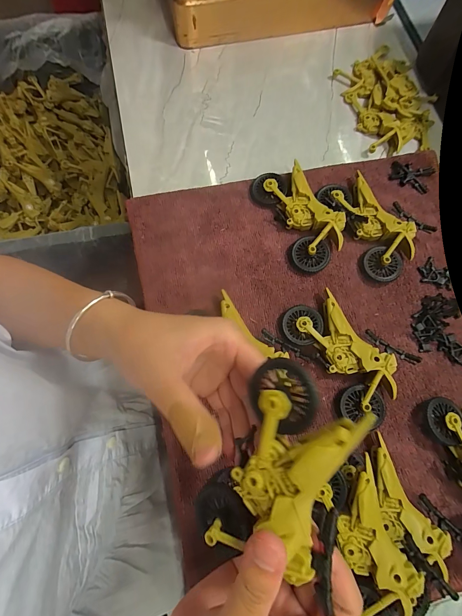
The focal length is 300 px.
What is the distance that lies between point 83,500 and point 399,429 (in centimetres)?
28.2

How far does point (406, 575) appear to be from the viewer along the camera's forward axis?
0.662 feet

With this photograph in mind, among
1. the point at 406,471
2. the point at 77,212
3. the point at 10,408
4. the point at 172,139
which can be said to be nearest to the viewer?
the point at 10,408

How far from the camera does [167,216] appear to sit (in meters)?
0.306

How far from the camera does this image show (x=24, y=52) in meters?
0.515

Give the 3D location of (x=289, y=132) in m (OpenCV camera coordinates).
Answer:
(0.068, -0.205, 0.351)

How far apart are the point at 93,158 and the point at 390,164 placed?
52.0 centimetres

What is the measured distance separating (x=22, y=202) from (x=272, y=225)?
51.2cm

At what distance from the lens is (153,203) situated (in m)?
0.309

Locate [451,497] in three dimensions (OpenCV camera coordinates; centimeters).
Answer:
(18.0, 15.5, 24.5)

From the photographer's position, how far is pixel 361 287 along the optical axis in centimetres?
29.3

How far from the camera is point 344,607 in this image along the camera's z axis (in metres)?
0.144

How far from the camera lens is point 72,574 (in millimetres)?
231

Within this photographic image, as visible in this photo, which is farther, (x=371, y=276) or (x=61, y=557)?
(x=371, y=276)

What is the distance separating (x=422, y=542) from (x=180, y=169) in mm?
391

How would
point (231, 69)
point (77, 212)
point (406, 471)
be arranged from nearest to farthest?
point (406, 471), point (231, 69), point (77, 212)

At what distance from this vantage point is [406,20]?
1.321 ft

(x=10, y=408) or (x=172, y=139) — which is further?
(x=172, y=139)

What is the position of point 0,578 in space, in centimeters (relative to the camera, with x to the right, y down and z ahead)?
(-12.4, 14.5, 16.1)

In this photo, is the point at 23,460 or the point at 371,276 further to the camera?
the point at 371,276

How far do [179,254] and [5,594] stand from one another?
0.842 ft

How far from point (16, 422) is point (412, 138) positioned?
46.2 cm

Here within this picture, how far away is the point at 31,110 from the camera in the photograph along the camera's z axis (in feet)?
1.977
